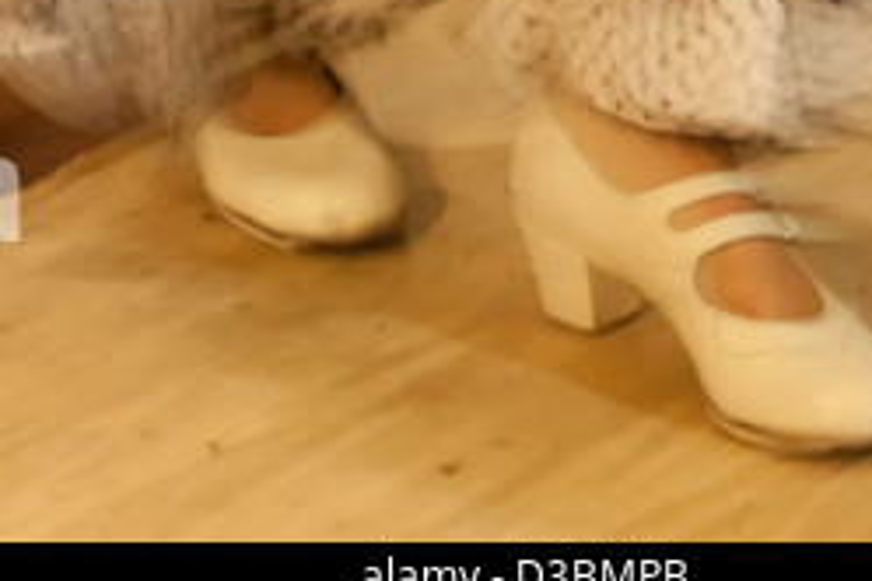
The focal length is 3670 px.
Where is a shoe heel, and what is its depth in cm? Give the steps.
Pixel: (579, 288)
Opposite edges: (523, 239), (628, 320)
Apparent size = √((628 − 523)² + (320 − 239)²) = 133 px
Actual size ≈ 6.1 cm
Depth = focal length × actual size ÷ apparent size = 3670 × 6.1 ÷ 133 = 168.3 cm
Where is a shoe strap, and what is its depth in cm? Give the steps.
Pixel: (719, 225)
Opposite edges: (642, 201), (796, 225)
Apparent size = √((796 − 642)² + (225 − 201)²) = 156 px
Actual size ≈ 6.9 cm
Depth = focal length × actual size ÷ apparent size = 3670 × 6.9 ÷ 156 = 162.3 cm
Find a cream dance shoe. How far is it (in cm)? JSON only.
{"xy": [723, 348], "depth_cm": 161.4}
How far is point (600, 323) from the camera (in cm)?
170.5
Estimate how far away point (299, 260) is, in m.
1.79
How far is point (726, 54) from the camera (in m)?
1.58
